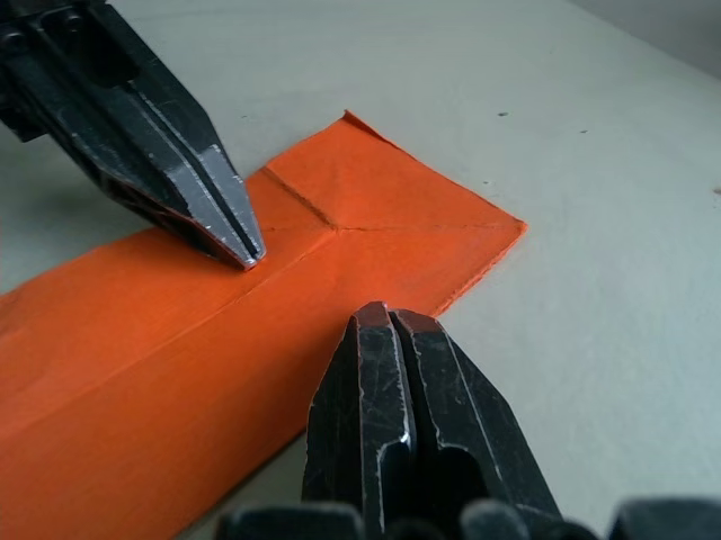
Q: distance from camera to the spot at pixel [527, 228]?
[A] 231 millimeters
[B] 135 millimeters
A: [B]
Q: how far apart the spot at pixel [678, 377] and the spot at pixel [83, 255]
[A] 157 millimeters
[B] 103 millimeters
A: [A]
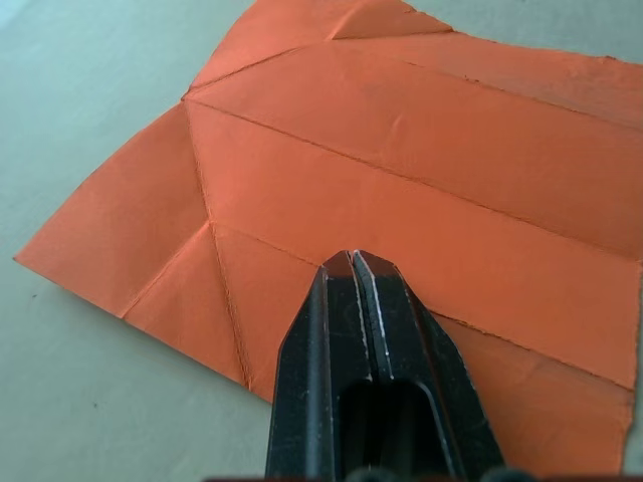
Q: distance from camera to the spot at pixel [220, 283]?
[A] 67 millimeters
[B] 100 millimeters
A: [B]
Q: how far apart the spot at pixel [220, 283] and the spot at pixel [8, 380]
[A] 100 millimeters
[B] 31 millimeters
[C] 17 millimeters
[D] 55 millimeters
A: [D]
